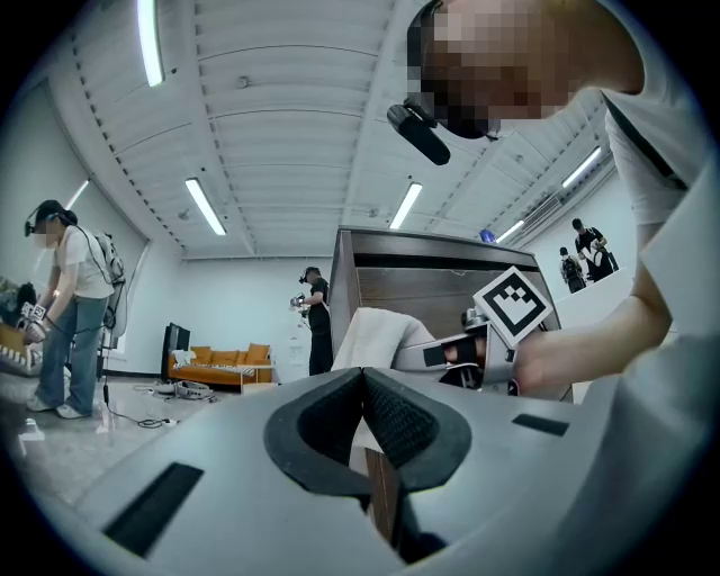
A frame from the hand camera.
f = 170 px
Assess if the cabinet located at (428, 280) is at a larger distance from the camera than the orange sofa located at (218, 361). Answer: No
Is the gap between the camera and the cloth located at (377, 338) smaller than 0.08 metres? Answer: No
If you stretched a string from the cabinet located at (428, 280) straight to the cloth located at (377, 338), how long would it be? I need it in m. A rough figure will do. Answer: 0.2
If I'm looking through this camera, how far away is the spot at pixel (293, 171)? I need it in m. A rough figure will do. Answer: 2.2
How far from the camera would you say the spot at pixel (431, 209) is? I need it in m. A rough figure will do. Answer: 3.2
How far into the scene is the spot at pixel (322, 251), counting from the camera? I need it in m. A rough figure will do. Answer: 3.9
